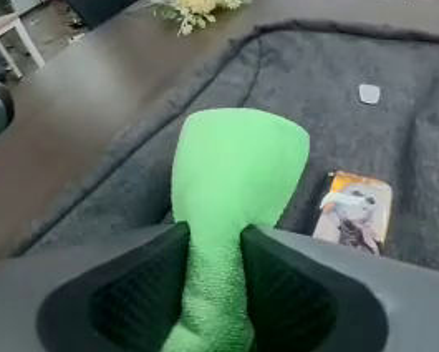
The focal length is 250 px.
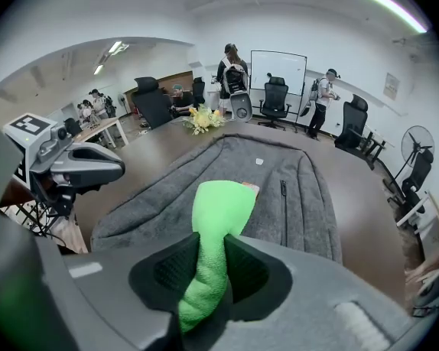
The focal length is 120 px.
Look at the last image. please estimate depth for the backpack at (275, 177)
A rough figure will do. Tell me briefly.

Approximately 0.23 m.

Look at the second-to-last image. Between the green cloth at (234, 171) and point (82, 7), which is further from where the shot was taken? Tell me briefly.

Point (82, 7), by depth.

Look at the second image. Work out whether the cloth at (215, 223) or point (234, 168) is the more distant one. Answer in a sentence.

Point (234, 168) is further away.

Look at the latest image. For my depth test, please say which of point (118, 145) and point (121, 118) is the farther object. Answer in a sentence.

Point (121, 118) is the farther one.

